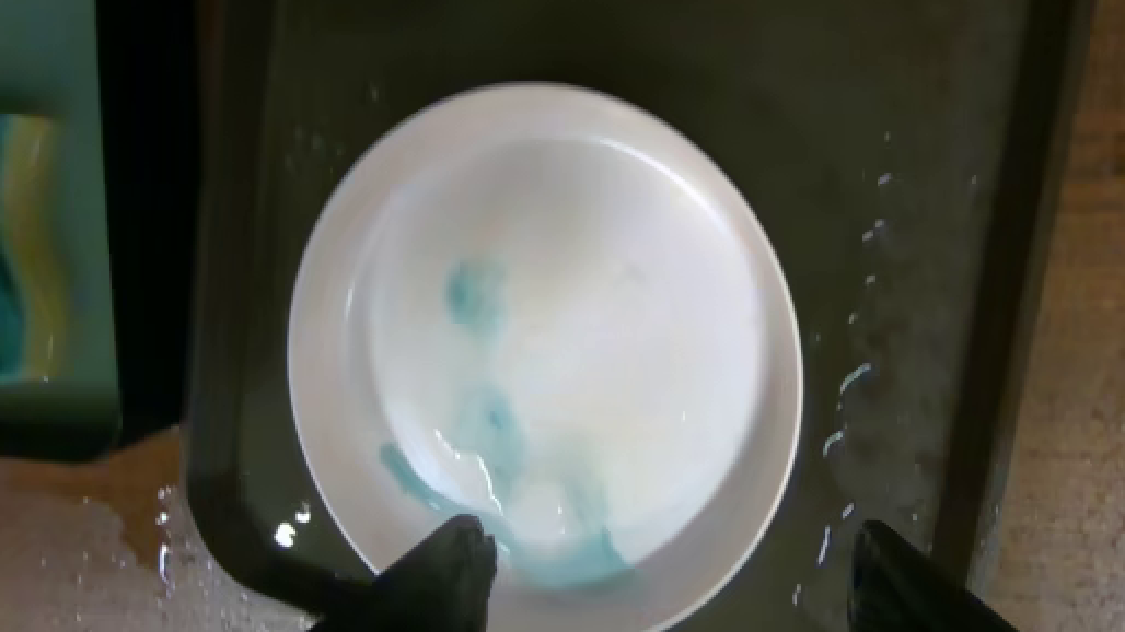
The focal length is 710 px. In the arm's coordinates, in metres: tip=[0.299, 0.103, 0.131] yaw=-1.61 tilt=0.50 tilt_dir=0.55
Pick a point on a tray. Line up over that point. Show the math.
Tray: at (852, 36)
Spot straight below the gripper: (789, 402)
Error right in the image: about 0.018 m
Error up in the image: about 0.114 m
Image right, in the arm's axes = (cos(yaw), sin(yaw)) = (cos(-1.61), sin(-1.61)) = (-0.039, -0.999)
Image up, in the arm's axes = (-sin(yaw), cos(yaw)) = (0.999, -0.039)
Move = error right * image right + error up * image up = 0.018 * (-0.039, -0.999) + 0.114 * (0.999, -0.039) = (0.113, -0.022) m
New position = tip + move = (0.299, 0.103) + (0.113, -0.022) = (0.412, 0.081) m
Length of the move = sqrt(0.113^2 + (-0.022)^2) = 0.115 m
Lined up before the move (within 0.02 m)? 0.115 >= 0.02, so no
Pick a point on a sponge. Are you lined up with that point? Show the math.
Sponge: at (16, 263)
Spot straight below the gripper: (789, 402)
Error right in the image: about -0.327 m
Error up in the image: about 0.042 m
Image right, in the arm's axes = (cos(yaw), sin(yaw)) = (cos(-1.61), sin(-1.61)) = (-0.039, -0.999)
Image up, in the arm's axes = (-sin(yaw), cos(yaw)) = (0.999, -0.039)
Move = error right * image right + error up * image up = -0.327 * (-0.039, -0.999) + 0.042 * (0.999, -0.039) = (0.055, 0.325) m
New position = tip + move = (0.299, 0.103) + (0.055, 0.325) = (0.354, 0.428) m
Length of the move = sqrt(0.055^2 + 0.325^2) = 0.330 m
Lined up (within 0.02 m)? 0.330 >= 0.02, so no
